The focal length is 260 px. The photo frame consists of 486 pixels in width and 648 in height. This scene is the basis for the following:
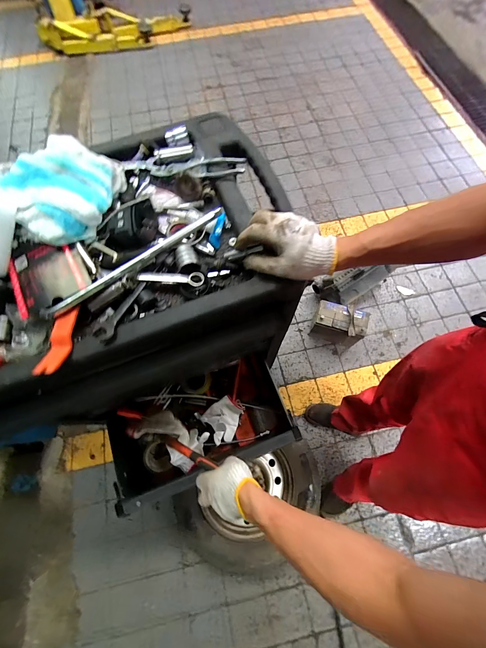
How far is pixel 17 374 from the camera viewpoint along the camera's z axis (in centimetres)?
40.1

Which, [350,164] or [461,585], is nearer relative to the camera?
[461,585]

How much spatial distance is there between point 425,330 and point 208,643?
1.692 metres

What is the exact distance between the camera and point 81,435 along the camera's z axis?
1.290 m

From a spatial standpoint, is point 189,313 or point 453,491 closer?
point 189,313

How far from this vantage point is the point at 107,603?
106.5cm

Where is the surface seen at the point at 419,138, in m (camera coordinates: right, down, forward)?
(1.257, -1.321, 1.888)

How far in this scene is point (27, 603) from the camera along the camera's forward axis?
42.04 inches

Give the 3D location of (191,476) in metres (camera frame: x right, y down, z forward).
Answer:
(-0.153, 0.452, 0.784)

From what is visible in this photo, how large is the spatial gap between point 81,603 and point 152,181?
159.0 centimetres

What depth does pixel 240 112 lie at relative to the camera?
81.09 inches

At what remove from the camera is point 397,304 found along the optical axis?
1476 millimetres

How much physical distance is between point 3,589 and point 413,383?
1.766 meters

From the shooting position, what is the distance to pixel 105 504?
118.4cm

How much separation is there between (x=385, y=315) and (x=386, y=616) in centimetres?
139.1

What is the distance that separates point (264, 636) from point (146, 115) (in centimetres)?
314.1

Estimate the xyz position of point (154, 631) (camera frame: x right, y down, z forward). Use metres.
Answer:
(-0.345, 1.196, 1.029)

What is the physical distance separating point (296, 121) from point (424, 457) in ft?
7.741

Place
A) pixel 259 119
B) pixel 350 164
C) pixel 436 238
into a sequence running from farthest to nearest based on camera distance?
pixel 259 119, pixel 350 164, pixel 436 238

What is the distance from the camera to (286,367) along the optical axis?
1.375 m

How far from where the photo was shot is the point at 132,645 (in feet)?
3.331

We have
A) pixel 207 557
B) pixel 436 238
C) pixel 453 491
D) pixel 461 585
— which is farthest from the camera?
pixel 207 557

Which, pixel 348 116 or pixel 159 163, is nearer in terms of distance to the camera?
pixel 159 163
